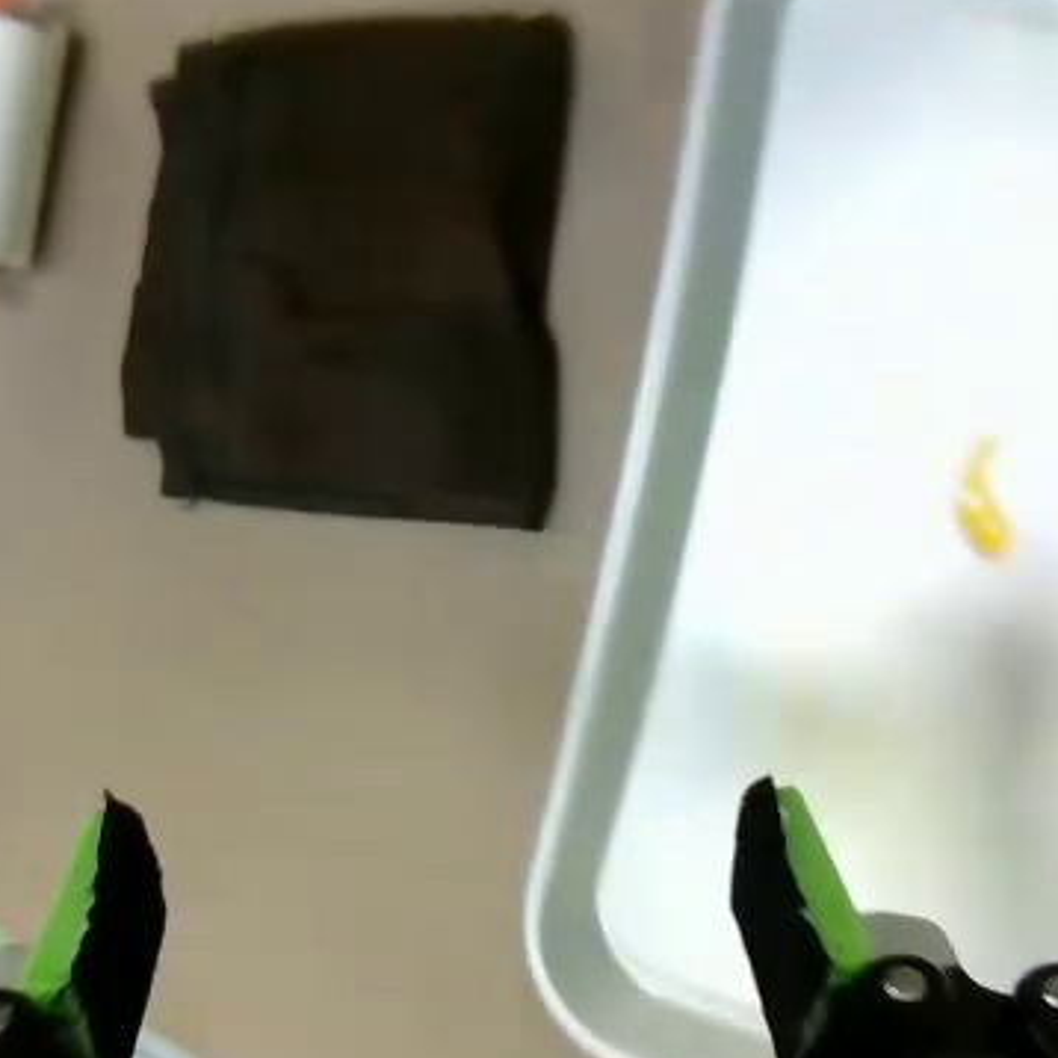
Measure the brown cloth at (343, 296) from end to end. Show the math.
Actual size ≈ 17.1 cm
Opposite edges: (335, 511), (355, 20)
Size in the image = √((355 − 335)² + (511 − 20)²) = 491 px
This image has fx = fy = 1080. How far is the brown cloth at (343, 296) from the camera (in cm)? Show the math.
Distance from the camera = focal length × actual size / size in the image = 1080 × 17.1 / 491 = 37.6 cm
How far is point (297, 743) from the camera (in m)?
0.382
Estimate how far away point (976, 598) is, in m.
0.266
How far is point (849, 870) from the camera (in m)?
0.285
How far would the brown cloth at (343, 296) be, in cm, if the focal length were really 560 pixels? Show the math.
Distance from the camera = focal length × actual size / size in the image = 560 × 17.1 / 491 = 19.5 cm
